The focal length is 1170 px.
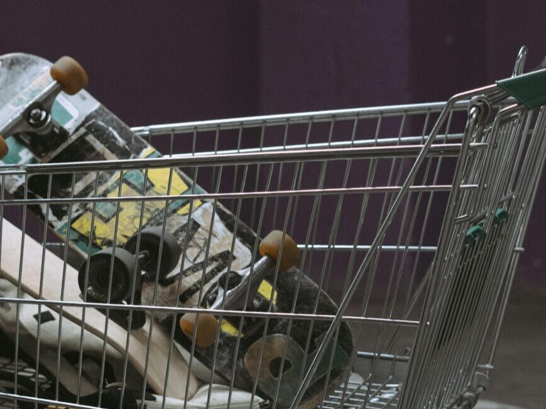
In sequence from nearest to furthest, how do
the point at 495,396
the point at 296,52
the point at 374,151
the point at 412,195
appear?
the point at 374,151 → the point at 495,396 → the point at 412,195 → the point at 296,52

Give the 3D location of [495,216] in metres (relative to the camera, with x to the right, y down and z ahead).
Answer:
(0.31, 0.02, 1.65)

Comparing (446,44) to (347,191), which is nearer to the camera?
(347,191)

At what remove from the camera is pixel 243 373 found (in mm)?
1789

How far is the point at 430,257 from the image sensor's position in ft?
16.4

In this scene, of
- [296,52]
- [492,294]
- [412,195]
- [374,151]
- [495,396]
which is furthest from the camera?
[296,52]

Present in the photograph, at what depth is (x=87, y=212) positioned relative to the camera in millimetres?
1879

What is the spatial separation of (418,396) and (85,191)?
0.67m

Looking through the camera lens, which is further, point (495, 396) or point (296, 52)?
point (296, 52)

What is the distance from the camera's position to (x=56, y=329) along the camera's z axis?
1.72m

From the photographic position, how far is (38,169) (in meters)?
1.51

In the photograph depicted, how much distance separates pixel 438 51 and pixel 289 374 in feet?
11.3

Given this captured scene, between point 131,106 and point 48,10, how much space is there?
2.00ft

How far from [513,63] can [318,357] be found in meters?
3.85

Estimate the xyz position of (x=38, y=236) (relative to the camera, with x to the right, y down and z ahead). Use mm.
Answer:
(-712, 97, 3495)

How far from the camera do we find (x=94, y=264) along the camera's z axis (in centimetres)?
155

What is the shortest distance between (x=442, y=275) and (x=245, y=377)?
504 mm

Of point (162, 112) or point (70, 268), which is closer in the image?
point (70, 268)

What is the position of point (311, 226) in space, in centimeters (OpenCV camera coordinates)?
(5, 3, 152)

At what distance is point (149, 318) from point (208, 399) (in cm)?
20

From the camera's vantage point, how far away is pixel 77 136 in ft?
6.48

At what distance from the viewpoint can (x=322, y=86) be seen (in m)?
5.08

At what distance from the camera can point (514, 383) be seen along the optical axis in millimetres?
3612
